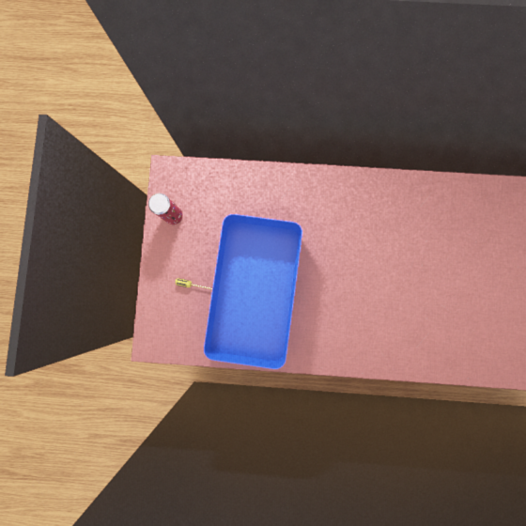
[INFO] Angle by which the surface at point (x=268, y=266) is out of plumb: 90 degrees
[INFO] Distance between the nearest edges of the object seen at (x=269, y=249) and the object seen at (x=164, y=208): 13.0 cm
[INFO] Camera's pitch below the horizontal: 85 degrees
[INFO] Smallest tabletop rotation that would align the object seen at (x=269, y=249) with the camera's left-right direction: 82 degrees
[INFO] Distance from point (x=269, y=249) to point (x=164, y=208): 29.7 cm
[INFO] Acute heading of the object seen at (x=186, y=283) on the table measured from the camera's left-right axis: 12 degrees
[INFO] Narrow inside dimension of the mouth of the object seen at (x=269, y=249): 19.9 cm
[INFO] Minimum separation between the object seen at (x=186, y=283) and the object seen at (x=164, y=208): 15.1 cm
